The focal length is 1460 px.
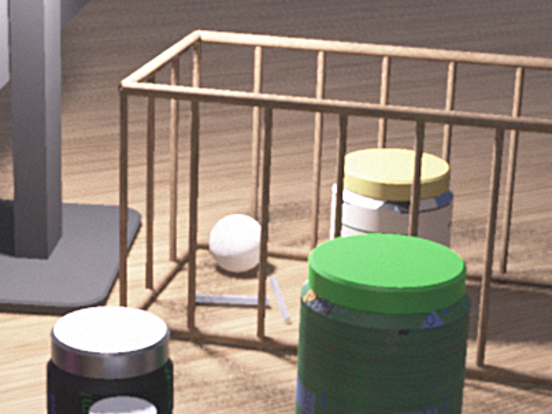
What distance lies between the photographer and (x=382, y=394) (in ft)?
2.37

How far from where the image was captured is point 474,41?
1.94 metres

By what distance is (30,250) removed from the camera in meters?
1.09

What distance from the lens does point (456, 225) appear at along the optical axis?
122.8cm

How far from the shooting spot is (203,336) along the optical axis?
97.6 cm

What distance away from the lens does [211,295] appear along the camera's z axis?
1.04m

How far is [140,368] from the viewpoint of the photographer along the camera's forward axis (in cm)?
68.5

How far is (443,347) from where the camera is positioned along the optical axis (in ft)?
2.37

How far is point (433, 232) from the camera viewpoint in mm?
999
